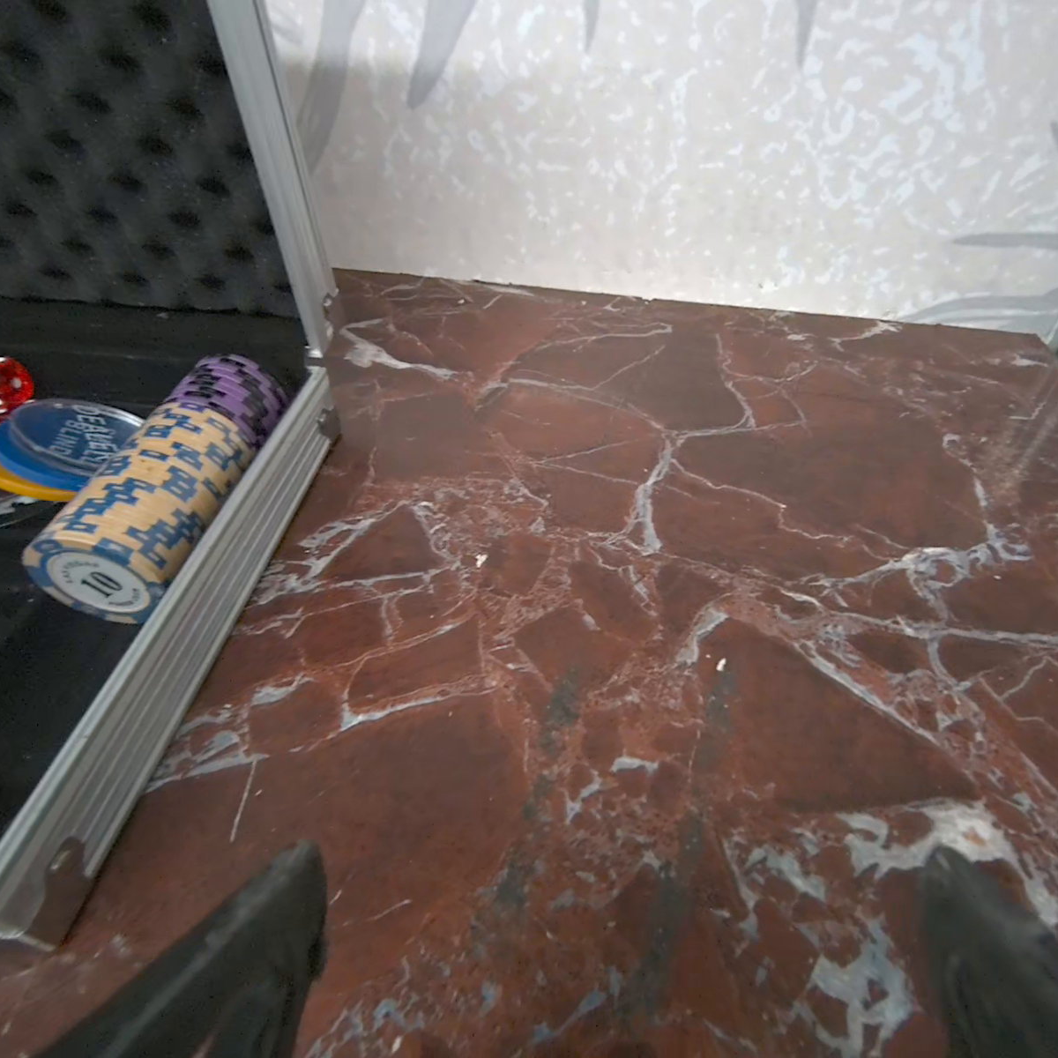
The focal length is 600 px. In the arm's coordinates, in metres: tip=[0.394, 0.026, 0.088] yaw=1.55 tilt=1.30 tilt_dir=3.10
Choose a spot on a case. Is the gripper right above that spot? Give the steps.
Case: at (46, 185)
Spot straight below the gripper: (592, 1000)
Error right in the picture ≈ -0.229 m
Error up in the picture ≈ 0.223 m
Picture right, in the arm's axes = (cos(yaw), sin(yaw)) = (cos(1.55), sin(1.55)) = (0.021, 1.000)
Picture up, in the arm's axes = (-sin(yaw), cos(yaw)) = (-1.000, 0.021)
Move = error right × picture right + error up × picture up = -0.229 × (0.021, 1.000) + 0.223 × (-1.000, 0.021) = (-0.228, -0.224) m
Goal = tip + move = (0.394, 0.026) + (-0.228, -0.224) = (0.166, -0.198) m
Length of the move = √((-0.228)² + (-0.224)²) = 0.320 m
Lined up (within 0.02 m)? 0.320 ≥ 0.02, so no
